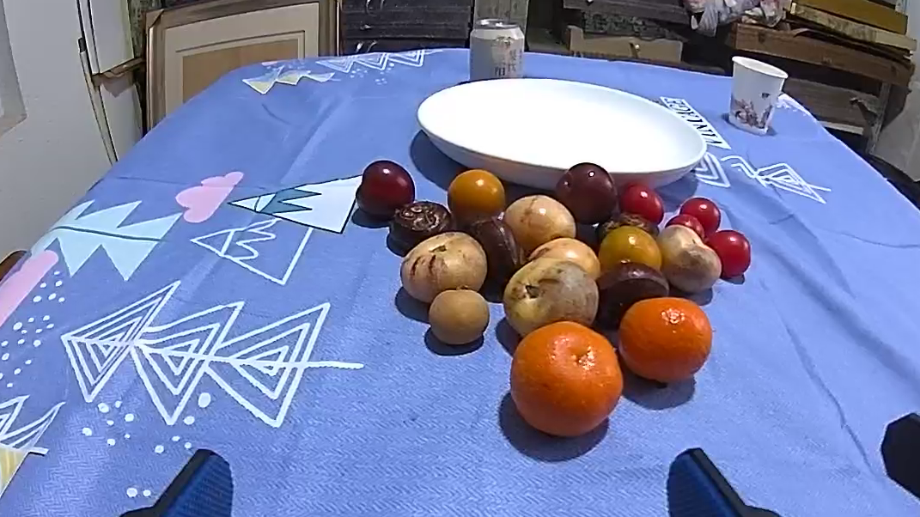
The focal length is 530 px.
For the white plate at pixel (525, 131) versus the tan fruit at pixel (448, 259) in the camera frame, the vertical direction is up.
The side of the image the white plate at pixel (525, 131) must move toward to reach the paper cup is the right.
Camera depth of the paper cup relative to the tan fruit at pixel (448, 259): farther.
For the tan fruit at pixel (448, 259) to get to the paper cup, it must be dragged across the image to the right.
Pushing the white plate at pixel (525, 131) to the tan fruit at pixel (448, 259) moves it, in depth from the camera, closer
